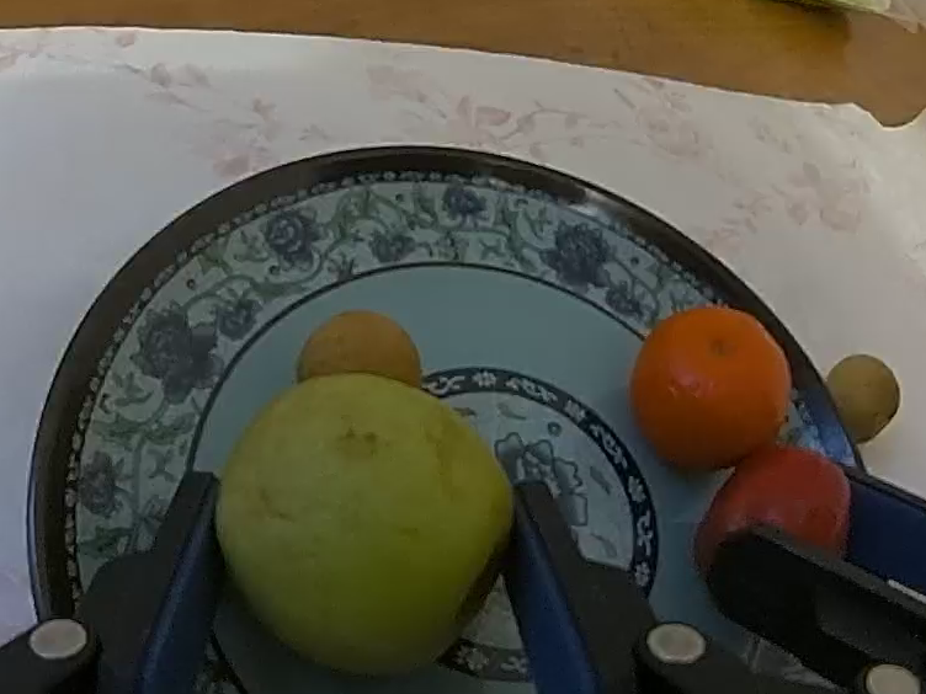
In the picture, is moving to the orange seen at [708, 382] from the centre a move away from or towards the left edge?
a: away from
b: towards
a
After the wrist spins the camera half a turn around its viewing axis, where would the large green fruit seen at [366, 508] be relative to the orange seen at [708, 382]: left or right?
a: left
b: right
b
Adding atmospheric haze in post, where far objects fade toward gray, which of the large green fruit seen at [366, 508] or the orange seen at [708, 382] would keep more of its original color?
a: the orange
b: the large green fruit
b
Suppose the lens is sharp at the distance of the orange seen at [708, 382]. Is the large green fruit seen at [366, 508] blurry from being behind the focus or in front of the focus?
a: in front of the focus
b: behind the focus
a
